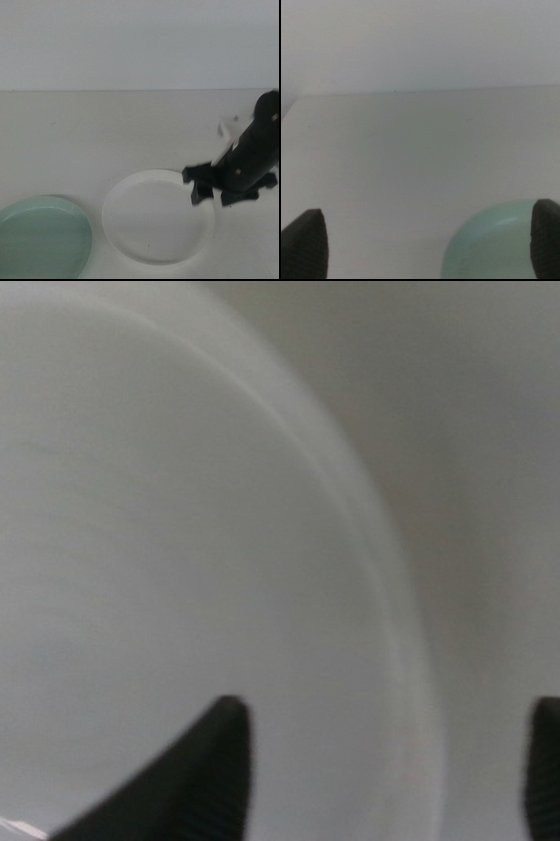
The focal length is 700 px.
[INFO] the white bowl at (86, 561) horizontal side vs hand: left
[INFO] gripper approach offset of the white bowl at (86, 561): 67 millimeters
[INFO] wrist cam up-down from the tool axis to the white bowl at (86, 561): up by 8 millimeters
